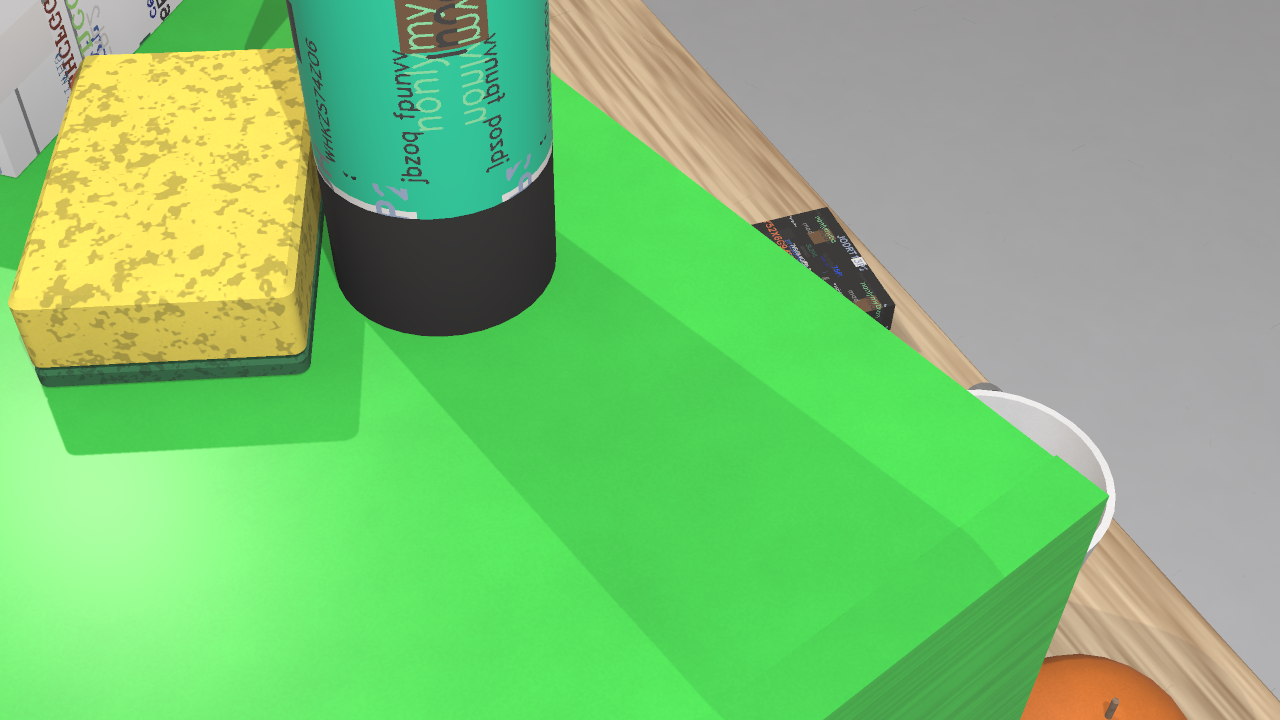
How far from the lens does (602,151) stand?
43.4 centimetres

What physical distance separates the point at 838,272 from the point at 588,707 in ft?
1.490

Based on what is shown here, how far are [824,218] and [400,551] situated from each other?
0.467 meters

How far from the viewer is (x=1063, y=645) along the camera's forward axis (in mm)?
614

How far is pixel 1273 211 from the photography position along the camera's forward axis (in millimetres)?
2004

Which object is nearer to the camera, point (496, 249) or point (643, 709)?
point (643, 709)

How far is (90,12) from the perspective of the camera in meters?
0.436

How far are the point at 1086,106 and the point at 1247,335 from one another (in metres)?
0.485

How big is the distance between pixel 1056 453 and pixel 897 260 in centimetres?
136.7

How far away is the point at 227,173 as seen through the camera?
14.85 inches

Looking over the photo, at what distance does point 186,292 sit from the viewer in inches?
13.66

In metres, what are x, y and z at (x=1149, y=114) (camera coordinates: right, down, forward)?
(0.749, -0.361, 2.152)

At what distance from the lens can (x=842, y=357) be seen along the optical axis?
37.7cm

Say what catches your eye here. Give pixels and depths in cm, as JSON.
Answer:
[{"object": "sponge", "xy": [175, 224], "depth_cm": 36.3}]

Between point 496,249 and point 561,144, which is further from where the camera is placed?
point 561,144

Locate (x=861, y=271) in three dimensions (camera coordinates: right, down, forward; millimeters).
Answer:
(111, -44, 731)

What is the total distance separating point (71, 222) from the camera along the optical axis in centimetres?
36.3

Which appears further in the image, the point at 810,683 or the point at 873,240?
the point at 873,240
